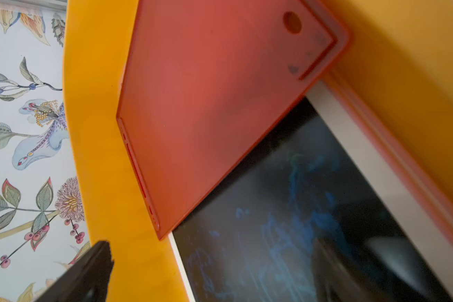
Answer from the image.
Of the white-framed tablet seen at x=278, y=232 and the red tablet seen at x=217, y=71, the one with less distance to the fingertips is the white-framed tablet.
